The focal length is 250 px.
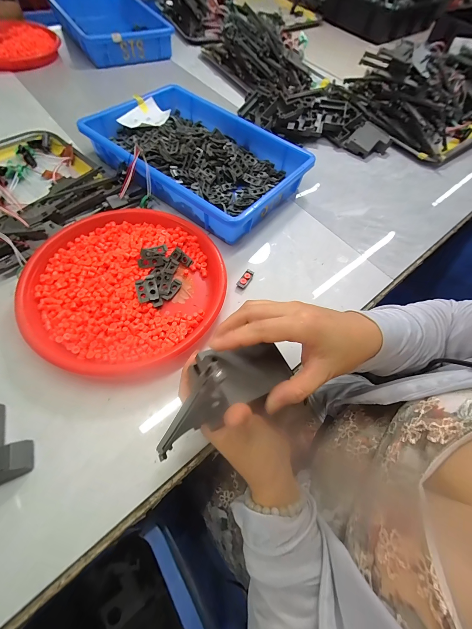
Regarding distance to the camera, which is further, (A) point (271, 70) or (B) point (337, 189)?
(A) point (271, 70)

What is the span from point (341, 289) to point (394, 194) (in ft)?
1.017

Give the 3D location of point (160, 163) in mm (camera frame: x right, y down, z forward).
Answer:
(-135, -270, 441)

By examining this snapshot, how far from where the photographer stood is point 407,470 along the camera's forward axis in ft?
0.629

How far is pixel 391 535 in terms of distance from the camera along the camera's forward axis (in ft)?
0.555

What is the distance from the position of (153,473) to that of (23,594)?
12.8 centimetres

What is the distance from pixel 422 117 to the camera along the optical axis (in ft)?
1.841

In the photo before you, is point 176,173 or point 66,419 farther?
point 176,173

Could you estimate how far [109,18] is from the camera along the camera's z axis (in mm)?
821

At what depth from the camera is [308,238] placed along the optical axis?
439 millimetres

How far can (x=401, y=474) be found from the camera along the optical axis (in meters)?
0.191

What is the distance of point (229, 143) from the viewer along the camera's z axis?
49.1 cm

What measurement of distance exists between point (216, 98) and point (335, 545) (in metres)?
0.930

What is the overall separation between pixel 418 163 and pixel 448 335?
20.26 inches

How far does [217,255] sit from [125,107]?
398mm

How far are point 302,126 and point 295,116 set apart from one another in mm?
26

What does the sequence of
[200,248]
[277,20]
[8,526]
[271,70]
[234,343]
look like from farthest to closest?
1. [277,20]
2. [271,70]
3. [200,248]
4. [8,526]
5. [234,343]

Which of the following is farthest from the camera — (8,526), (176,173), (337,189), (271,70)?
(271,70)

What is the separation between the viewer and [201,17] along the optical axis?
2.598ft

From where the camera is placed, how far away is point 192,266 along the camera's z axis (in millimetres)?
377

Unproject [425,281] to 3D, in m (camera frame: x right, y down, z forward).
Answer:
(0.659, -0.117, 0.860)

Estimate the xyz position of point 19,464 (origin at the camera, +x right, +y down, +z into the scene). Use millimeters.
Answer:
(-208, 144, 237)
